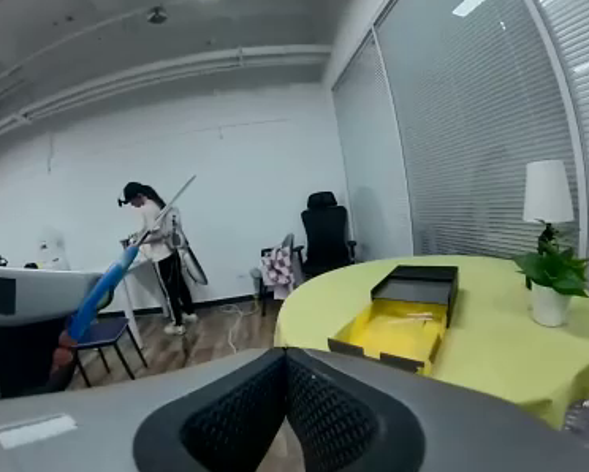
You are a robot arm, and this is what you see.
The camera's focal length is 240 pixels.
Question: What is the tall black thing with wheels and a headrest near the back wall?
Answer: It is a black office chair.

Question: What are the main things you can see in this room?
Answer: A person, chairs, tables, an open box, a potted plant, a lamp and window blinds.

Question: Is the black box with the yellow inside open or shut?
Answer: The box is open.

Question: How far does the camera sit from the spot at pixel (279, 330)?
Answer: Approximately 0.67 m

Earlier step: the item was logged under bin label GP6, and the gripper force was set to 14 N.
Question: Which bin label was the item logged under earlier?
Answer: The item was logged under bin label GP6.

